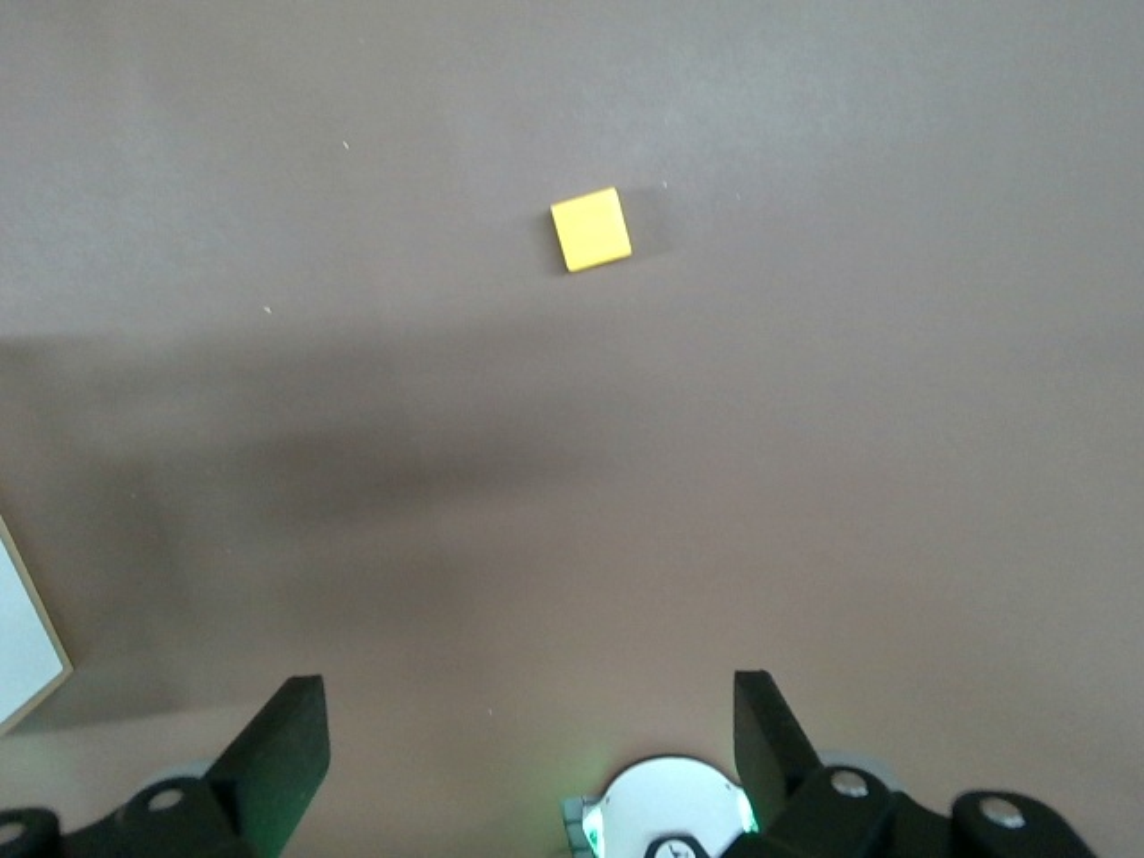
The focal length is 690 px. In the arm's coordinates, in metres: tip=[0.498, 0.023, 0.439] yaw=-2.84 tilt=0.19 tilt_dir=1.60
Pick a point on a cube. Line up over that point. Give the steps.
Cube: at (590, 229)
Going straight down, the gripper lands at: (584, 348)
Error right in the image ≈ 0.007 m
Error up in the image ≈ 0.097 m
Image right, in the arm's axes = (cos(yaw), sin(yaw)) = (cos(-2.84), sin(-2.84)) = (-0.955, -0.297)
Image up, in the arm's axes = (-sin(yaw), cos(yaw)) = (0.297, -0.955)
Move = error right × image right + error up × image up = 0.007 × (-0.955, -0.297) + 0.097 × (0.297, -0.955) = (0.022, -0.095) m
Target = tip + move = (0.498, 0.023) + (0.022, -0.095) = (0.520, -0.072) m
Length of the move = √(0.022² + (-0.095)²) = 0.098 m
Lined up to begin with (within 0.02 m)? 0.098 ≥ 0.02, so no
